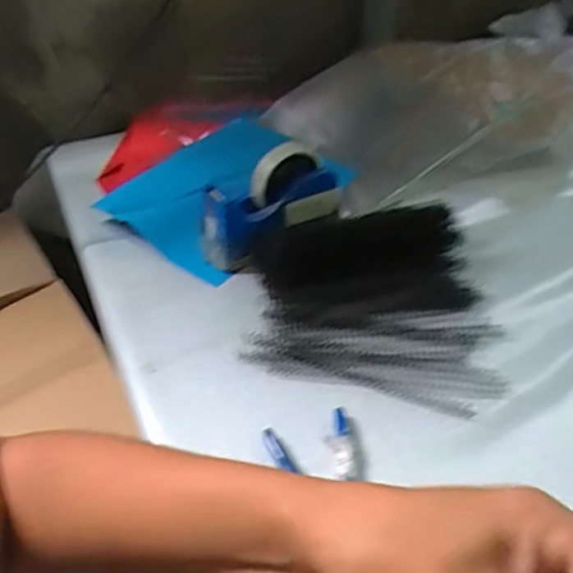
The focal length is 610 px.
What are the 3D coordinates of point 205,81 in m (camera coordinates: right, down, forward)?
(-0.127, -0.321, 0.953)

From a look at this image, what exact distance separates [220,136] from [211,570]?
613mm

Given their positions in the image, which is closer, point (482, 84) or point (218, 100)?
point (482, 84)

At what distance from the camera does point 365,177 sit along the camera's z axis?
771 millimetres

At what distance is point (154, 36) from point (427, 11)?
0.63 meters

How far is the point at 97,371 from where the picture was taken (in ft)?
2.43

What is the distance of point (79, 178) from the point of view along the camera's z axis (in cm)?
83.8

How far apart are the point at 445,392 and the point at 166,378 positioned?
0.828 ft

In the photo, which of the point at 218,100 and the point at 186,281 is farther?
the point at 218,100

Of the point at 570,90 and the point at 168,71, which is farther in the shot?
the point at 168,71

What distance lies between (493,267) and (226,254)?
293mm

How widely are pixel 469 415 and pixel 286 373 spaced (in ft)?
0.54

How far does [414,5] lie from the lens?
3.618 feet

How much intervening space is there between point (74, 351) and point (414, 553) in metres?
0.62

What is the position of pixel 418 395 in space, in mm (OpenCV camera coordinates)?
(117, 97, 541)

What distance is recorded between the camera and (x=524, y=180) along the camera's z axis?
2.658 ft

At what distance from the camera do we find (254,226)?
0.66 m

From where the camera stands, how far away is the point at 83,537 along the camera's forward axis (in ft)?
0.92

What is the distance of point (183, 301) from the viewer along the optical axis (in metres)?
0.63

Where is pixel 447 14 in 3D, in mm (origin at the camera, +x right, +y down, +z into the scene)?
(309, -521, 1165)

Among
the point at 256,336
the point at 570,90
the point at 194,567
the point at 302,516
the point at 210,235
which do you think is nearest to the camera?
the point at 302,516

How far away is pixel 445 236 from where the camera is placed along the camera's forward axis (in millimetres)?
672

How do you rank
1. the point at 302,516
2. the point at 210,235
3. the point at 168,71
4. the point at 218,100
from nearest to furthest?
1. the point at 302,516
2. the point at 210,235
3. the point at 168,71
4. the point at 218,100
